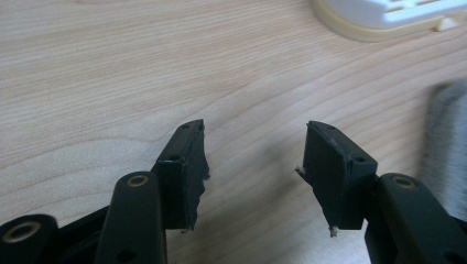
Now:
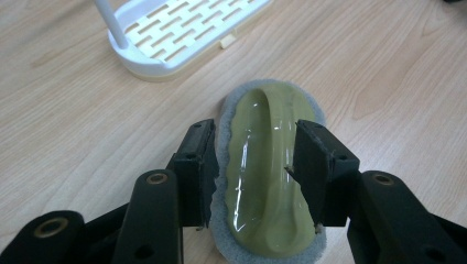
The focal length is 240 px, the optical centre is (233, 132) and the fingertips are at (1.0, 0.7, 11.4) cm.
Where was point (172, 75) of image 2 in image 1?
[377, 34]
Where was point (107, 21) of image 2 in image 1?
out of view
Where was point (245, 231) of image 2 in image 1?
out of view
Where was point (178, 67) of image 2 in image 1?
[392, 26]
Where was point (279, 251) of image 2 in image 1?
out of view
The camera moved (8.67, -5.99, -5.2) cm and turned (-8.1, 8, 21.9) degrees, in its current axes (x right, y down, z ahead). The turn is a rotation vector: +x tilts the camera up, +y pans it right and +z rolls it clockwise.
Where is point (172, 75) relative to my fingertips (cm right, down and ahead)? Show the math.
Same point in image 1: (377, 34)
Lens distortion: small
Without the rotation = (377, 34) rotated by (8.1, -8, -21.9) degrees = (292, -43)
Shift in x = 292 - 172 = 120 px
Pixels from centre = 292 - 233 = 59 px
Depth = (focal length * move right - pixels from centre * move ahead) / shift = (240 * 8.67 - 59 * (-5.2)) / 120 = (2080.8 - (-306.8)) / 120 = 2387.6 / 120 = 19.9 cm
Right of the camera = (x - centre x) * depth / focal length = (172 - 233) * 19.9 / 240 = -5.1 cm
Down from the camera = (y - centre y) * depth / focal length = (75 - 132) * 19.9 / 240 = -4.7 cm
From the fingertips = (right, down, depth) - fingertips = (-5.1, -4.7, 19.9) - (1.0, 0.7, 11.4) = (-6.1, -5.4, 8.5) cm
Would the fingertips close on that exact spot? no
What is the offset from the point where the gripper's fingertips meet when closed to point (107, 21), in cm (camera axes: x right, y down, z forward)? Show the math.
Same point in image 1: out of view, so can't triangulate
Estimated depth ≈ 15.4 cm
Right of the camera = (x - centre x) * depth / focal length = (107 - 233) * 15.4 / 240 = -8.1 cm
Down from the camera = (y - centre y) * depth / focal length = (21 - 132) * 15.4 / 240 = -7.1 cm
From the fingertips = (right, down, depth) - fingertips = (-8.1, -7.1, 15.4) - (1.0, 0.7, 11.4) = (-9.1, -7.8, 4.0) cm
Would the fingertips close on that exact spot? no
